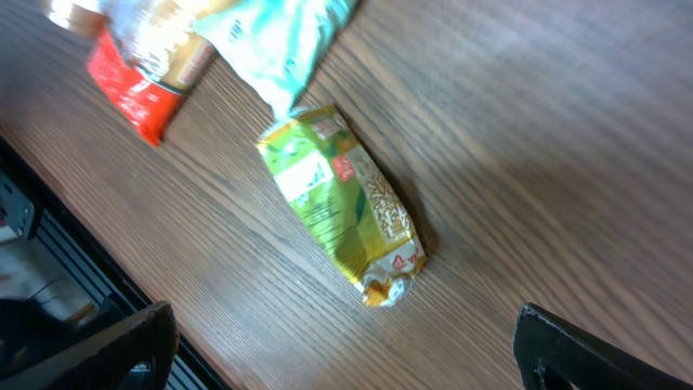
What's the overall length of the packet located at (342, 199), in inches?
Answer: About 5.3in.
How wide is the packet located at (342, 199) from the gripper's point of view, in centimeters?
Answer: About 6.3cm.
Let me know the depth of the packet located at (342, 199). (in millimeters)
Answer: About 216mm.
